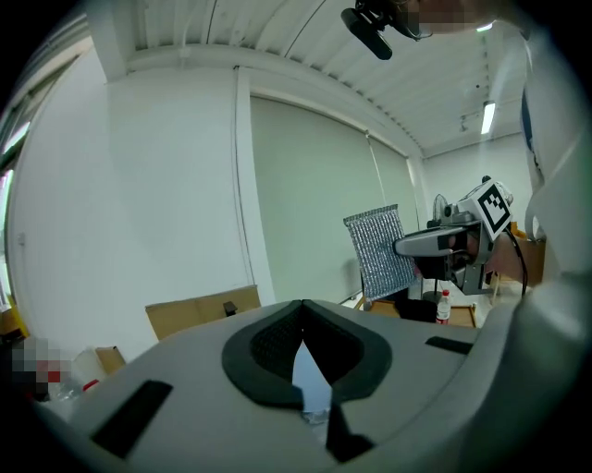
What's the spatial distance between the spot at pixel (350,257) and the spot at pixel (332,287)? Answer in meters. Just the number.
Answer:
0.37
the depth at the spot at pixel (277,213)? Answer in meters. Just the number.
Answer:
1.04
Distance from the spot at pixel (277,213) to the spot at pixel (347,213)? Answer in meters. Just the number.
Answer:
0.79
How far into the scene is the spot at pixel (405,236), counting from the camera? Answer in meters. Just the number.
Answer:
0.17
